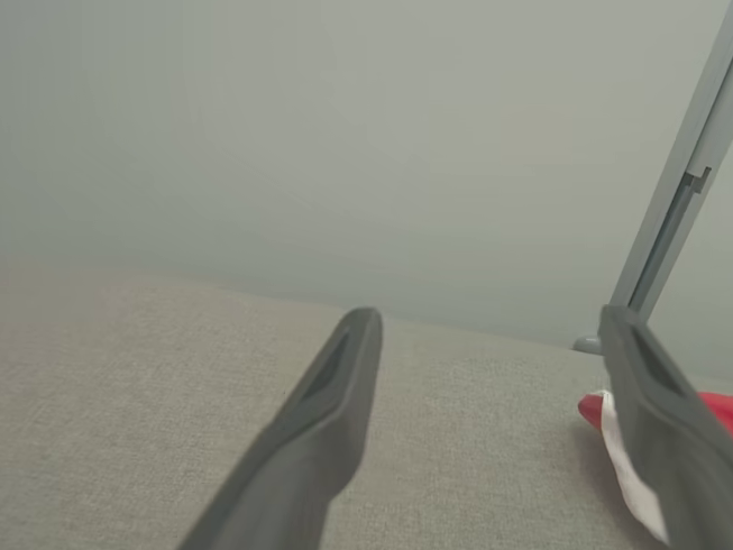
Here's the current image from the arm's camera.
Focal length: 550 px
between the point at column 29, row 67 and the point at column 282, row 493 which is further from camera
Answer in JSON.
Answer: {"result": "point at column 29, row 67"}
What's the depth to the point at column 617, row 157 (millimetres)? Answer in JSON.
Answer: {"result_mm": 620}
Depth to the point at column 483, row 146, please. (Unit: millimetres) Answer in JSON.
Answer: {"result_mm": 630}
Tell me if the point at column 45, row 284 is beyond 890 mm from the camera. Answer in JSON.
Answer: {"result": false}
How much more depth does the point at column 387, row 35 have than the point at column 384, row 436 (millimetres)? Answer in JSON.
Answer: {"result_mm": 279}
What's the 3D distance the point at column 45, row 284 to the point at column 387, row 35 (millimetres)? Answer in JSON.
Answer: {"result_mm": 381}
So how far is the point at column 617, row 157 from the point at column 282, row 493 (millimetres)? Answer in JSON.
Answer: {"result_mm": 648}
